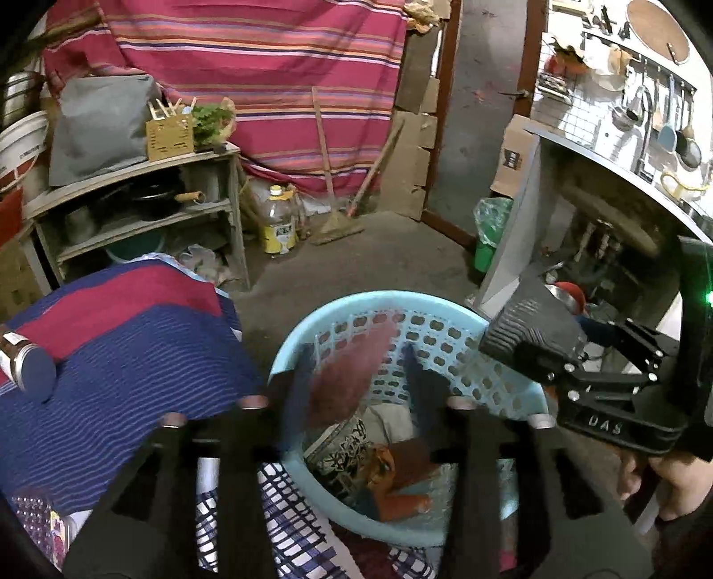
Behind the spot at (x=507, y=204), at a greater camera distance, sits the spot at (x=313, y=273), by 23.1 cm.
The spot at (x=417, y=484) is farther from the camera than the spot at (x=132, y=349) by 9.9 cm.
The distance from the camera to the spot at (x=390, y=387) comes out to 37.3 cm.
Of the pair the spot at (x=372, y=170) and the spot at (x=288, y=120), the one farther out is the spot at (x=372, y=170).
